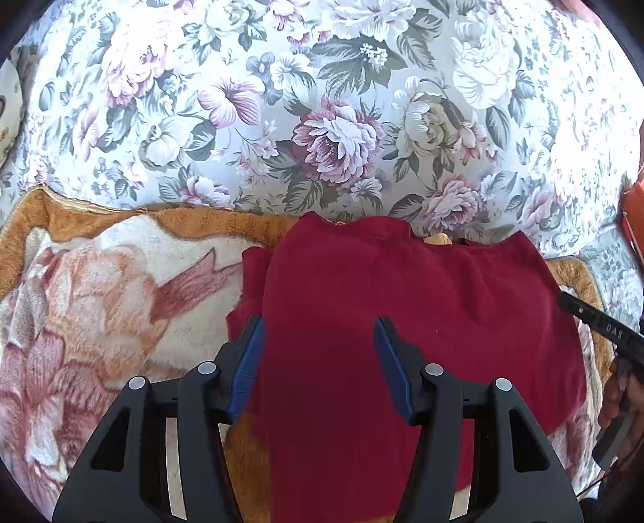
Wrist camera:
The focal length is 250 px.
Input: From the camera, how far is the red fleece garment at (403, 306)?
[A] 375 millimetres
[B] 259 millimetres
[C] 123 millimetres
[D] 179 millimetres
Output: D
Input: Which one is closer up, pixel (262, 322) or the flowered cushion at (322, 101)?
[A] pixel (262, 322)
[B] the flowered cushion at (322, 101)
Output: A
Input: Is the separation between pixel (362, 90) and the camera under 300 millimetres?
[A] Yes
[B] No
Output: A
Input: Pick the nearer of pixel (425, 308) and pixel (326, 381).
[A] pixel (425, 308)
[B] pixel (326, 381)
Output: B
Input: Which object, pixel (180, 302) or pixel (277, 176), has more distance to the camera?
[A] pixel (180, 302)
[B] pixel (277, 176)
Output: B
Input: Is it more than 100 millimetres from the camera to pixel (143, 293)?
[A] No
[B] Yes
Output: B
Input: How much is the distance from pixel (143, 293) to the red fleece garment at (403, 306)?
[A] 216 millimetres
[B] 455 millimetres
Output: A
